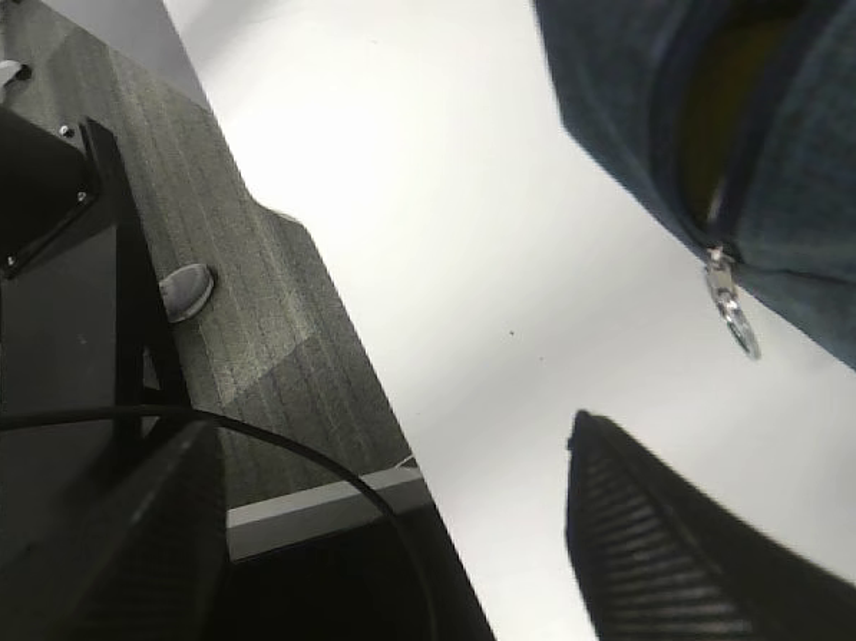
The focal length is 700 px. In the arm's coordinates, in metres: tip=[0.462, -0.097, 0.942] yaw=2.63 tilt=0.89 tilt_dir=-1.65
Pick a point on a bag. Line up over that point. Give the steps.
Bag: at (714, 106)
Where the gripper would land: (603, 525)
Gap right in the image ~ 0.061 m
Gap up in the image ~ 0.085 m
Image right, in the arm's axes = (cos(yaw), sin(yaw)) = (cos(2.63), sin(2.63)) = (-0.872, 0.490)
Image up, in the arm's axes = (-sin(yaw), cos(yaw)) = (-0.490, -0.872)
Move = gap right * image right + gap up * image up = 0.061 * (-0.872, 0.490) + 0.085 * (-0.490, -0.872) = (-0.095, -0.044) m
Target = tip + move = (0.462, -0.097) + (-0.095, -0.044) = (0.367, -0.141) m
Length of the move = sqrt((-0.095)**2 + (-0.044)**2) = 0.105 m
Lined up already (within 0.02 m)? 0.105 >= 0.02, so no
